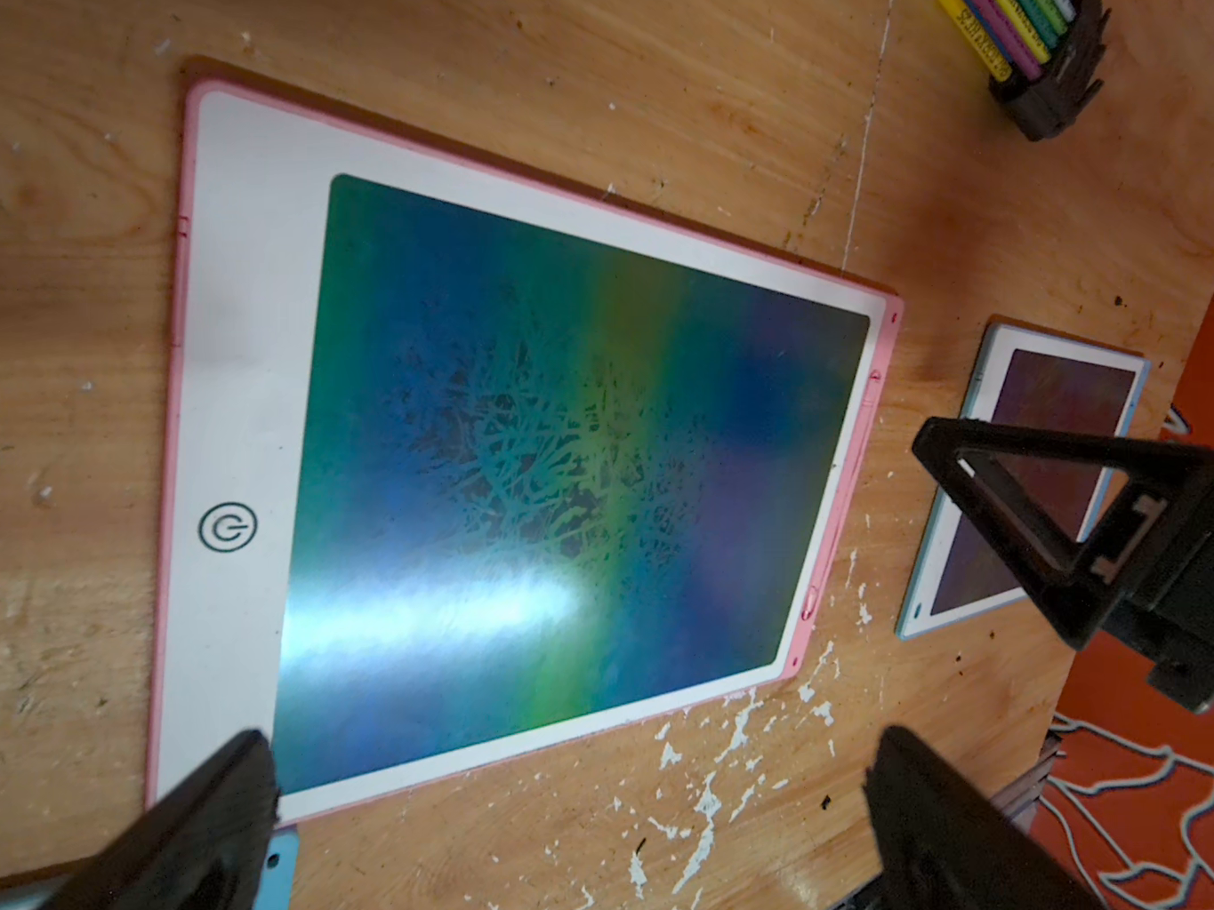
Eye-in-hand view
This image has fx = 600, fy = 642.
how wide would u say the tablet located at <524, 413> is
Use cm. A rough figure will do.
19 cm
